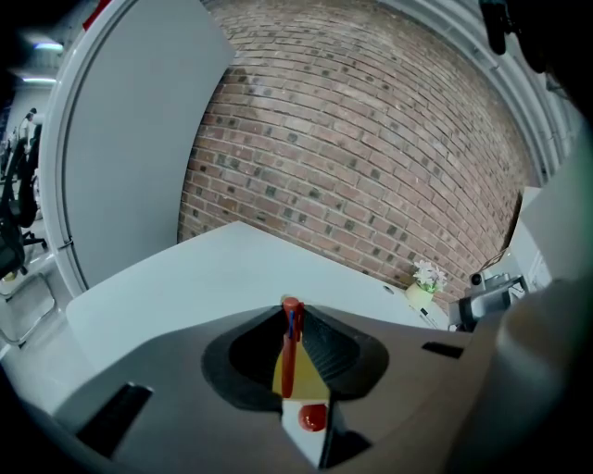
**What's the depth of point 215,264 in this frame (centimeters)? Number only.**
31.3

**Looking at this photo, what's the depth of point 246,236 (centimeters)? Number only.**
49.5

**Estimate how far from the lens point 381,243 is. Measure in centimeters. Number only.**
56.9

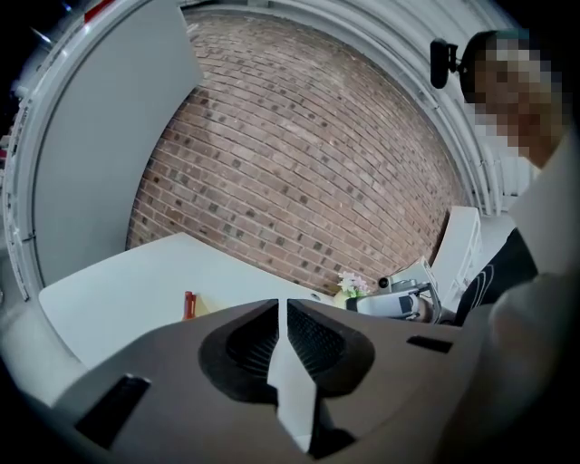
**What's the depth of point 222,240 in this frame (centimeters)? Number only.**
61.8

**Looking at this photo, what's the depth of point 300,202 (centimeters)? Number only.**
65.0

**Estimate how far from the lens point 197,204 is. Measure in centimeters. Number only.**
56.8

